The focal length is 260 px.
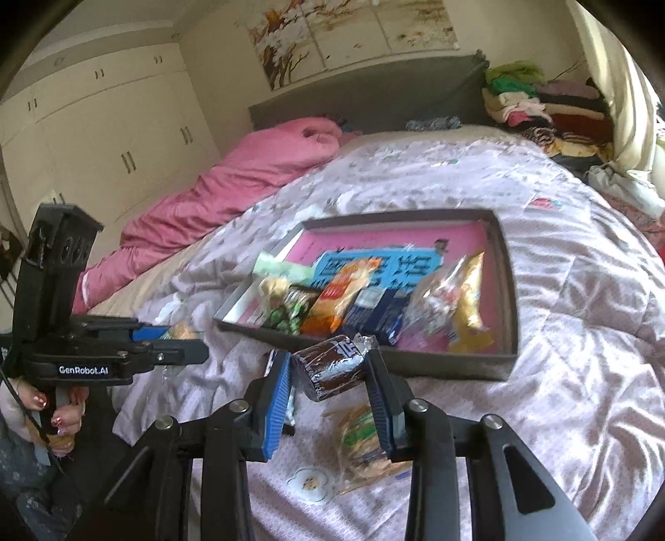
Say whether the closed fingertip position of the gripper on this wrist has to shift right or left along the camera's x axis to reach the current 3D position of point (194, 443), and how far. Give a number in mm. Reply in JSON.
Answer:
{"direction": "left", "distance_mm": 43}

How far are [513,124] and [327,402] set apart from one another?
5.708 feet

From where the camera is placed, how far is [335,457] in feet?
0.512

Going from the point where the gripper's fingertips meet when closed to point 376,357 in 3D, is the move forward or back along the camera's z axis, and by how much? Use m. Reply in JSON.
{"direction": "back", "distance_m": 0.022}

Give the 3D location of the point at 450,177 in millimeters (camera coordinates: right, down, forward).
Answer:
(288, -272, 517)

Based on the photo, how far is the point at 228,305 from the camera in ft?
0.970

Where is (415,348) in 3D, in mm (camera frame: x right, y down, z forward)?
(64, 42, 179)

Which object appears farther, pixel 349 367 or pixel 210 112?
pixel 210 112

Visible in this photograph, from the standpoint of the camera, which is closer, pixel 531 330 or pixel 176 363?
pixel 176 363

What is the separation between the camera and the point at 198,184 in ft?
2.403

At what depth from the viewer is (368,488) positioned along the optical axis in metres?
0.129

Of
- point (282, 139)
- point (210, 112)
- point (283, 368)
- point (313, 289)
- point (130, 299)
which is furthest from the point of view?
point (210, 112)

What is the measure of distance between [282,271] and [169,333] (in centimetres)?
17.6

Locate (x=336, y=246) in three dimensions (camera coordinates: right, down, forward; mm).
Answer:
(11, -65, 373)

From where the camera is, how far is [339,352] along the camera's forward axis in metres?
0.114

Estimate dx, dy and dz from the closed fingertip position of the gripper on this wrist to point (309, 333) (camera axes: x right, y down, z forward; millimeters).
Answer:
(-20, 4, 111)

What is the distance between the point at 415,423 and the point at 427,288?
12.5cm

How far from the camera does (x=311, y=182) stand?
2.434ft

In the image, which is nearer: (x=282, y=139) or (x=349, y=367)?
(x=349, y=367)

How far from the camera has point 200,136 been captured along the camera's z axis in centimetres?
227.9

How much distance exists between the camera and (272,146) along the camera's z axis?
76.1 cm

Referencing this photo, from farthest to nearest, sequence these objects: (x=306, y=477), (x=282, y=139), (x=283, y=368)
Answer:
(x=282, y=139) > (x=306, y=477) > (x=283, y=368)

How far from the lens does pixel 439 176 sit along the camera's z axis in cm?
53.7

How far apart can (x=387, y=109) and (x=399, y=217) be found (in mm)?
1847

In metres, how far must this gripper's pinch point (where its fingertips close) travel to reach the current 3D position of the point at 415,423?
0.065

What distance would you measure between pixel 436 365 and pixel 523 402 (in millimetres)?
74

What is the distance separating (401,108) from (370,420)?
211.0 centimetres
